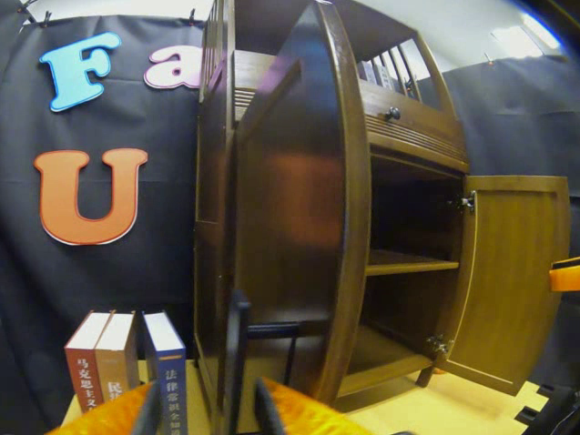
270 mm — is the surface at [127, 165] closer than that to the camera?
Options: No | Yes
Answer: No
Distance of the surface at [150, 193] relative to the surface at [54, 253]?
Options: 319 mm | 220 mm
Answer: 319 mm
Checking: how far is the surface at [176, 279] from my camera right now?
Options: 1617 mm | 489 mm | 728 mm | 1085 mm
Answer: 728 mm
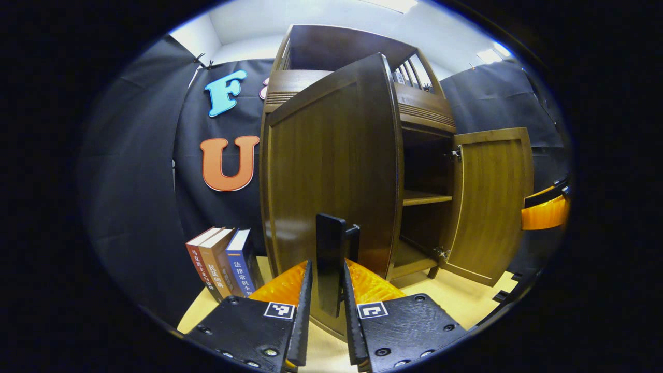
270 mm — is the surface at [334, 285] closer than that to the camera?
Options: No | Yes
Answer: Yes
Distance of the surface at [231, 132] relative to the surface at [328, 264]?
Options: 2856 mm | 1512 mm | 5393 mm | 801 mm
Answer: 801 mm
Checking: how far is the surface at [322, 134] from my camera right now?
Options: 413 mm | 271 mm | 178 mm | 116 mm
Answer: 178 mm
